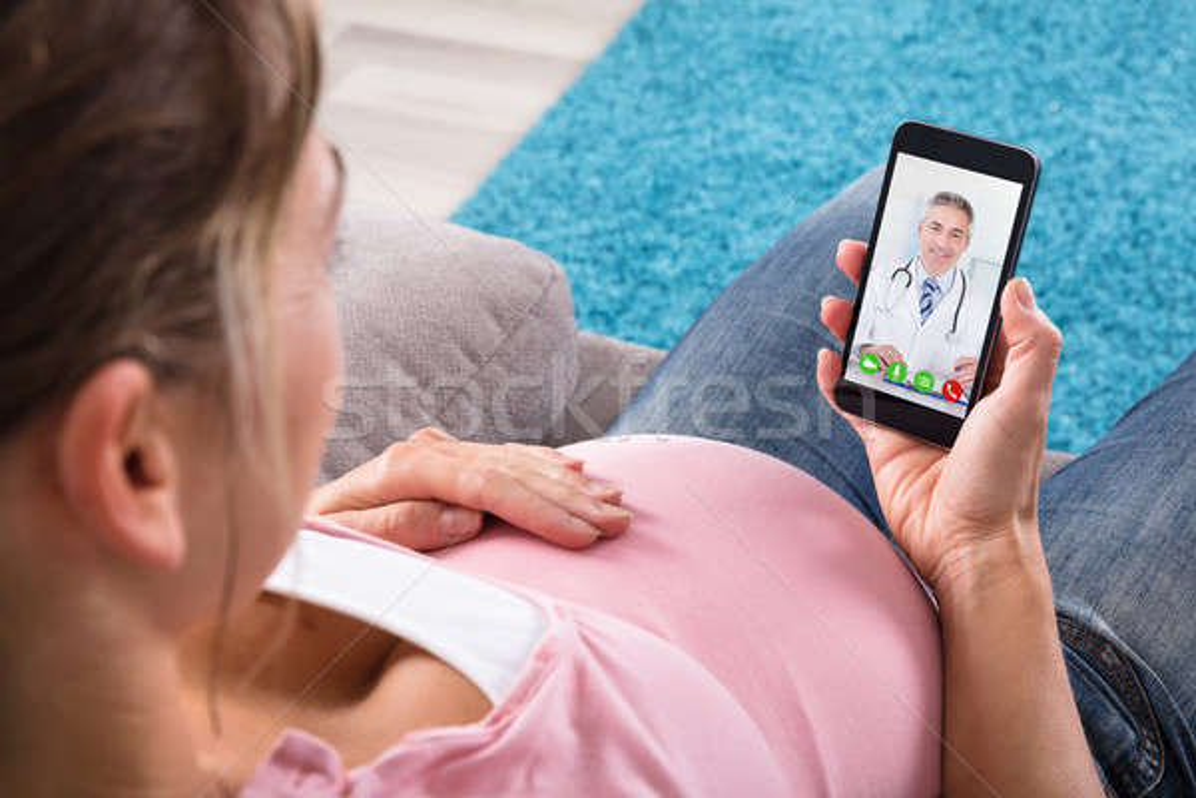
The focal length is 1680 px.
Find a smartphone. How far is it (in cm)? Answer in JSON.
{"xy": [935, 278], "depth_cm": 71.8}
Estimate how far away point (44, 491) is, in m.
0.448
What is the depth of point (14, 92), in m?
0.428
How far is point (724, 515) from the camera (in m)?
0.648
